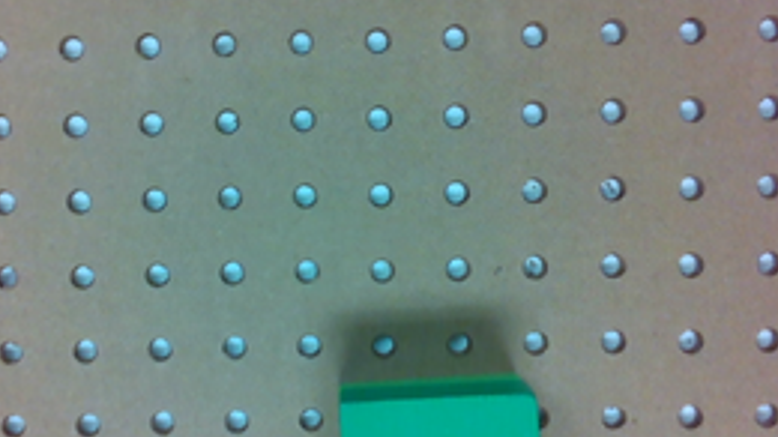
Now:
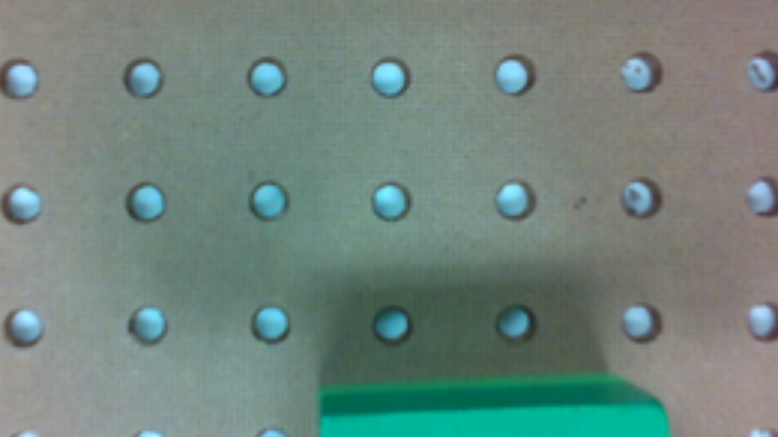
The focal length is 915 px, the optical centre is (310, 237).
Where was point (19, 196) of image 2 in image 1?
[156, 269]
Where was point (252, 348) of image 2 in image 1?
[298, 360]
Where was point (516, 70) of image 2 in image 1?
[457, 189]
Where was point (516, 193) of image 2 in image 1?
[458, 263]
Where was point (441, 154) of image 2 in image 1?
[412, 241]
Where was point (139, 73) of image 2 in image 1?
[227, 194]
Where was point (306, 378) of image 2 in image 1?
[331, 378]
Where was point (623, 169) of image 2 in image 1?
[523, 249]
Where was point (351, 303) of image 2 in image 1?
[358, 332]
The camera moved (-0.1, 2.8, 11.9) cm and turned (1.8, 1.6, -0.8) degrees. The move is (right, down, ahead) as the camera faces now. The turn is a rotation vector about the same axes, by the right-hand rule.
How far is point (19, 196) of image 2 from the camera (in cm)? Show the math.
Match in image 1: (156, 269)
Lens distortion: small
With the camera's turn undone = (156, 269) rotated by (-1.8, -1.6, 0.8) degrees = (129, 296)
Disparity in x = 129 - 19 = 110 px
Pixels from centre = 129 - 310 = -181 px
Depth = (focal length × move right - pixels from centre × move ahead) / disparity = (915 × (-0.1) - (-181) × 11.9) / 110 = (-91.5 - (-2153.9)) / 110 = 2062.4 / 110 = 18.7 cm
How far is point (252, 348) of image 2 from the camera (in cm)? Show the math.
Match in image 1: (298, 360)
Lens distortion: small
With the camera's turn undone = (298, 360) rotated by (-1.8, -1.6, 0.8) degrees = (270, 389)
Disparity in y = 389 - 348 = 41 px
Pixels from centre = 389 - 237 = 152 px
Depth = (focal length × move down - pixels from centre × move ahead) / disparity = (915 × 2.8 - 152 × 11.9) / 41 = (2562 - 1808.8) / 41 = 753.2 / 41 = 18.4 cm
